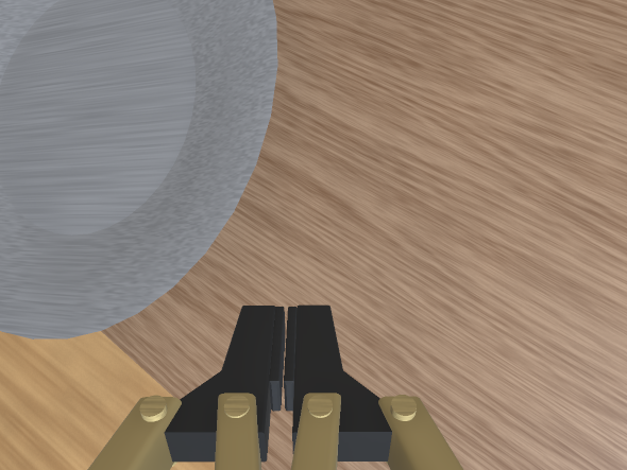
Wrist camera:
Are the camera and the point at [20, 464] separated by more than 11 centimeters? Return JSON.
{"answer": true}

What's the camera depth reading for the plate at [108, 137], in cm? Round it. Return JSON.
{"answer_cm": 26}

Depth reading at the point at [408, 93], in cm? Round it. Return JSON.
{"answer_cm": 20}

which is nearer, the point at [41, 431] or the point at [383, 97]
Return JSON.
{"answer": "point at [383, 97]"}

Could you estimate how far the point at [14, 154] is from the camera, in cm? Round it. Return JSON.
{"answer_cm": 28}

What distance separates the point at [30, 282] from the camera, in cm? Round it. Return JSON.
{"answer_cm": 25}

